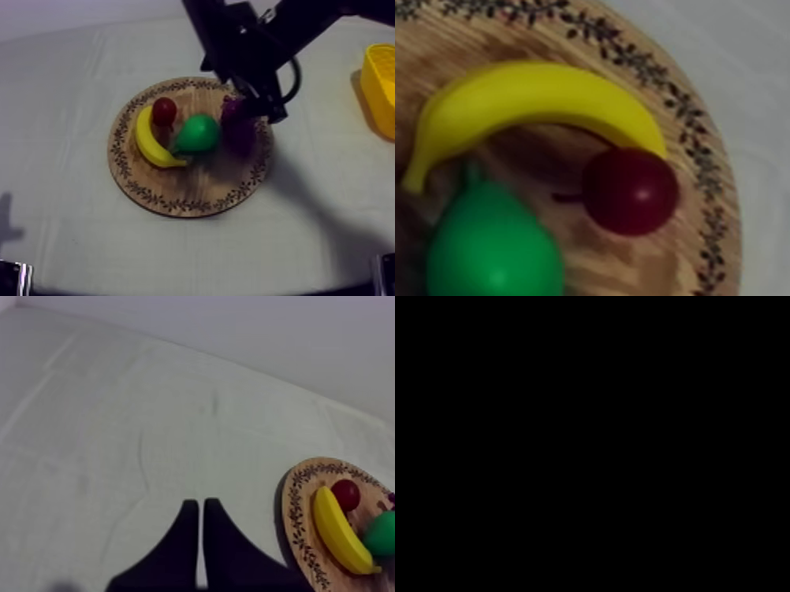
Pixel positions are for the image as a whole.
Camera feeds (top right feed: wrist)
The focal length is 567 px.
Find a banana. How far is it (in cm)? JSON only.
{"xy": [526, 102], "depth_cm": 27.5}
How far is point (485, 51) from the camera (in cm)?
29.6
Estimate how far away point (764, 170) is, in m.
0.36
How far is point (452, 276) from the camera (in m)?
0.24
